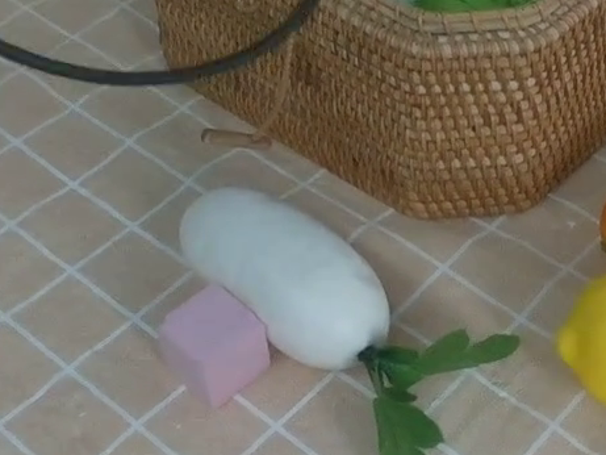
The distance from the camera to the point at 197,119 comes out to 69.3 cm.
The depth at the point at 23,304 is 60.6 cm.
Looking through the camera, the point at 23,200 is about 65.8 cm away.
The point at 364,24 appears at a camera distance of 54.6 cm.
